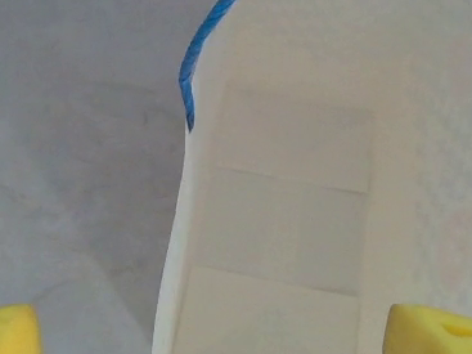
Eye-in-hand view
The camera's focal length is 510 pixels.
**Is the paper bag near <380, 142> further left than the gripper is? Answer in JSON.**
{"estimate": false}

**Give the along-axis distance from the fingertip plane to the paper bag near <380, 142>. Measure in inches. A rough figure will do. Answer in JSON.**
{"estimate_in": 15}

